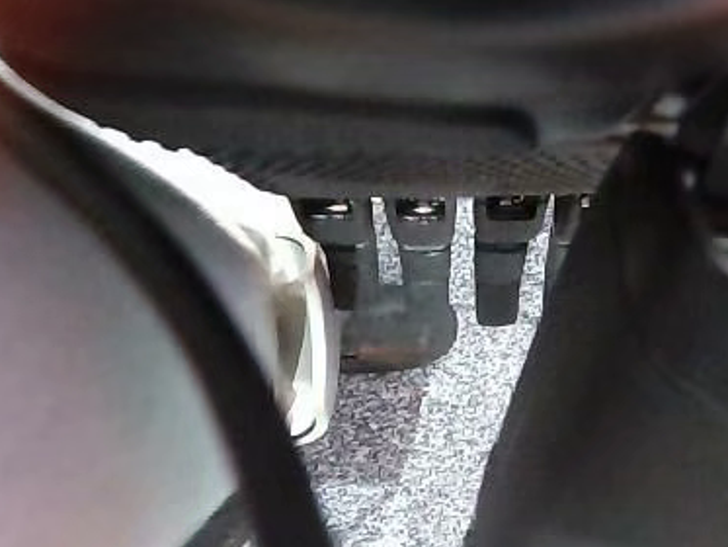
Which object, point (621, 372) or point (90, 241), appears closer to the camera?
point (621, 372)

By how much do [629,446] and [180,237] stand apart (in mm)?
111

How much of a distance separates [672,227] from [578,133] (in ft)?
0.048

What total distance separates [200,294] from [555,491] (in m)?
0.095

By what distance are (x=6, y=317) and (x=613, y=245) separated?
9.8cm

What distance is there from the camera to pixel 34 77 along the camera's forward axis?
2.79 inches

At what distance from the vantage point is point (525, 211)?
0.363ft

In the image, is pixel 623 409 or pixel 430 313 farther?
pixel 430 313

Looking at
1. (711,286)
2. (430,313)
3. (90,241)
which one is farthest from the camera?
(430,313)

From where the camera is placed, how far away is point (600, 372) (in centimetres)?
6.2

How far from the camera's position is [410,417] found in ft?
1.753

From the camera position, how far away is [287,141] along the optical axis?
7.1 cm

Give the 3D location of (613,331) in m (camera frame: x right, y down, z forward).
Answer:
(0.028, 0.006, 0.061)

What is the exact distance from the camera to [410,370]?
0.536 meters

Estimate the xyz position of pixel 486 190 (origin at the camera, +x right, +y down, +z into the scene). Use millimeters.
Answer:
(17, -11, 80)

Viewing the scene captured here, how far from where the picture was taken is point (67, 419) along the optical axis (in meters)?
0.115

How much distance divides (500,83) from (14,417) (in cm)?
9.8

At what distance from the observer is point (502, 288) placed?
150mm

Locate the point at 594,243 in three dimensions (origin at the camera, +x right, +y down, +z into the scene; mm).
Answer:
(27, -4, 67)

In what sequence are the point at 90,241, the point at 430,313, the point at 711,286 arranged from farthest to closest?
the point at 430,313, the point at 90,241, the point at 711,286

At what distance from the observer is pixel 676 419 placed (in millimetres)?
57

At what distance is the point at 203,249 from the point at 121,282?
3.1 centimetres

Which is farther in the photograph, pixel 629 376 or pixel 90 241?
pixel 90 241
